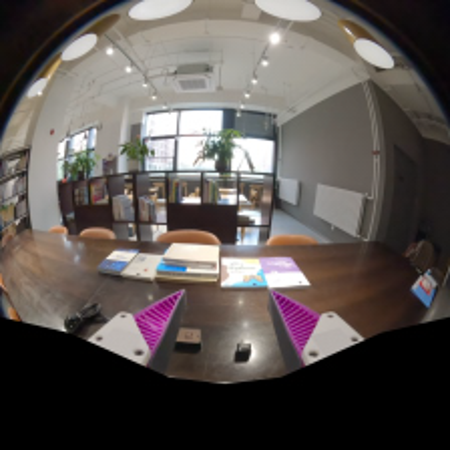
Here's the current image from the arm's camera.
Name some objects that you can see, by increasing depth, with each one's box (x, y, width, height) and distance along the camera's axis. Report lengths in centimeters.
- small black object: [235, 342, 16, 20], 38.1 cm
- small brown box: [177, 327, 24, 19], 40.4 cm
- blue and white book: [157, 261, 62, 18], 69.6 cm
- thick white book: [163, 243, 56, 26], 76.7 cm
- thick white book: [121, 253, 40, 28], 77.0 cm
- blue and white book: [98, 249, 41, 26], 77.4 cm
- purple and white book: [259, 257, 52, 32], 78.4 cm
- orange chair: [80, 227, 37, 12], 113.3 cm
- orange chair: [157, 229, 64, 16], 116.1 cm
- orange chair: [265, 235, 52, 10], 118.6 cm
- green potted plant: [193, 129, 48, 44], 178.8 cm
- dark wooden bookshelf: [58, 171, 217, 72], 184.3 cm
- green potted plant: [121, 137, 34, 34], 191.8 cm
- white radiator: [313, 185, 53, 52], 267.1 cm
- white radiator: [279, 179, 20, 26], 525.1 cm

